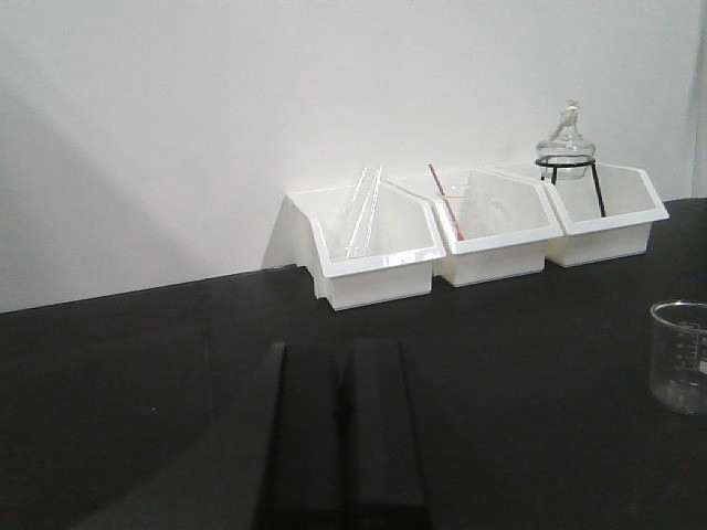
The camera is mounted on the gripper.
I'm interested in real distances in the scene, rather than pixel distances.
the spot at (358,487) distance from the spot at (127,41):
76.2cm.
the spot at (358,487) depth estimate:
7.4cm.
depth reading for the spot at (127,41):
71.9cm.
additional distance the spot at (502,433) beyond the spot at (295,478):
33.5cm.
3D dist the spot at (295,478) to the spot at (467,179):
84.7cm.
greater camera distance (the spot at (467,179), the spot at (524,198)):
The spot at (467,179).
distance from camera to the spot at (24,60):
69.3cm.
